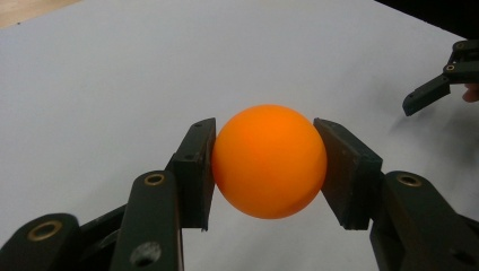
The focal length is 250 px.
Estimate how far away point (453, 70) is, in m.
0.21
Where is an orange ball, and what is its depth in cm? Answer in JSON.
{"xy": [268, 159], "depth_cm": 7.8}
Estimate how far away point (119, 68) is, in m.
0.25
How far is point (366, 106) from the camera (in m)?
0.25
